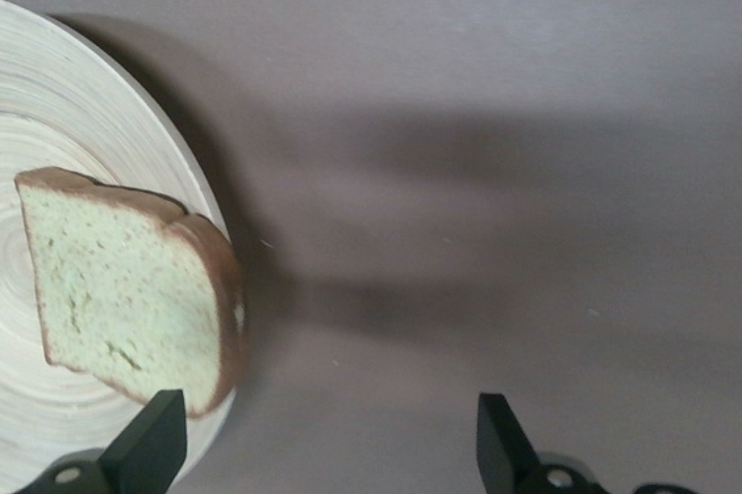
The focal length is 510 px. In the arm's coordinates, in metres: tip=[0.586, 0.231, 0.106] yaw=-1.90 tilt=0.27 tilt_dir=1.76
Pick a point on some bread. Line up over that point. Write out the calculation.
Bread: at (132, 298)
Where the gripper would land: (396, 283)
Offset right in the picture ≈ -0.127 m
Offset up in the picture ≈ -0.001 m
Picture right, in the arm's axes = (cos(yaw), sin(yaw)) = (cos(-1.90), sin(-1.90)) = (-0.323, -0.946)
Picture up, in the arm's axes = (-sin(yaw), cos(yaw)) = (0.946, -0.323)
Move = offset right * picture right + offset up * picture up = -0.127 * (-0.323, -0.946) + (-0.001) * (0.946, -0.323) = (0.040, 0.120) m
Target = tip + move = (0.586, 0.231) + (0.040, 0.120) = (0.626, 0.351) m
Distance to move = sqrt(0.040^2 + 0.120^2) = 0.126 m
Lined up to begin with (within 0.02 m)? 0.126 >= 0.02, so no
